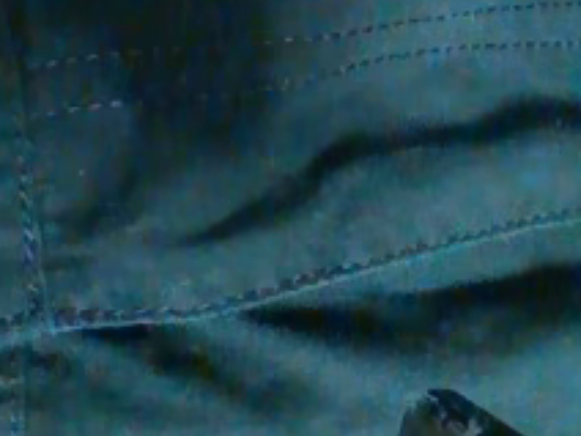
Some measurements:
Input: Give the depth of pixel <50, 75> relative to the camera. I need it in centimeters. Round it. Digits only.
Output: 13
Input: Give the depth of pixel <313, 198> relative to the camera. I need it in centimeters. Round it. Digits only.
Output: 15
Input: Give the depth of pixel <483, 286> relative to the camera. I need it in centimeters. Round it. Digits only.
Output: 17
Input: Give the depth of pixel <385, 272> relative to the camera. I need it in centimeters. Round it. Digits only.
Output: 16
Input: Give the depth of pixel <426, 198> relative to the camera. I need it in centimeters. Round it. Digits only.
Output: 16
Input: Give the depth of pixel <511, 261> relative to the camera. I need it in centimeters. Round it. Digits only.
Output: 17
